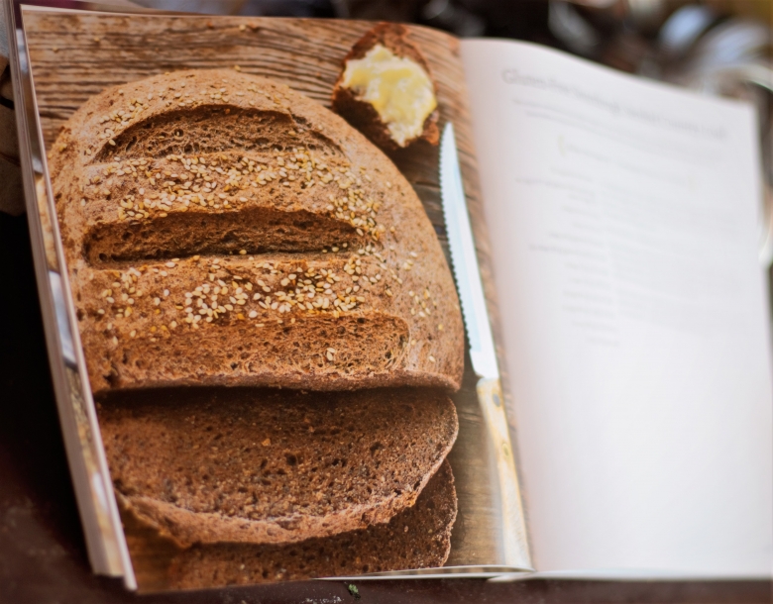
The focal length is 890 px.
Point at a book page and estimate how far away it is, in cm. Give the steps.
Location: (628, 314)
Edges: (577, 60), (684, 575)
Span in pixels = √((684 − 577)² + (575 − 60)²) = 526 px
Physical span ≈ 24.5 cm
Depth = focal length × physical span ÷ span in pixels = 890 × 24.5 ÷ 526 = 41.5 cm
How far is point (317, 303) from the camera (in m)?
0.329
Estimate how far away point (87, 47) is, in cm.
33.6
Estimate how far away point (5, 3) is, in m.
0.323
